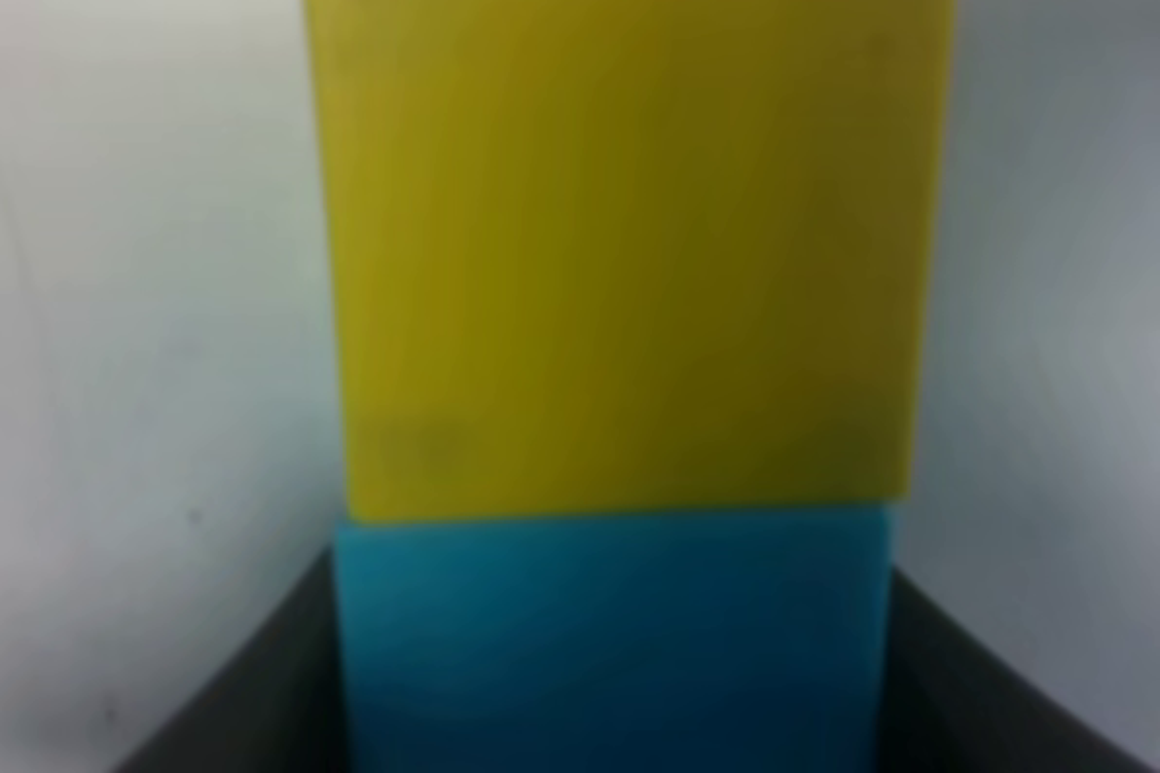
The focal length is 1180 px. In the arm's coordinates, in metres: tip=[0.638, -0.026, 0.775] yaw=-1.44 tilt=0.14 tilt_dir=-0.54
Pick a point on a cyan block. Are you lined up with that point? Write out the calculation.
Cyan block: pixel (614, 641)
Going straight down, the gripper lands at: (565, 602)
Error right in the image ≈ 0.001 m
Error up in the image ≈ 0.009 m, ignoring height (the point only appears below the landing spot because of the viewpoint)
Image right, in the arm's axes = (cos(yaw), sin(yaw)) = (cos(-1.44), sin(-1.44)) = (0.130, -0.991)
Image up, in the arm's axes = (-sin(yaw), cos(yaw)) = (0.991, 0.130)
Move = error right * image right + error up * image up = 0.001 * (0.130, -0.991) + 0.009 * (0.991, 0.130) = (0.009, 0.000) m
Target = tip + move = (0.638, -0.026) + (0.009, 0.000) = (0.647, -0.026) m
Distance to move = sqrt(0.009^2 + 0.000^2) = 0.009 m
Lined up (within 0.02 m)? 0.009 < 0.02, so yes
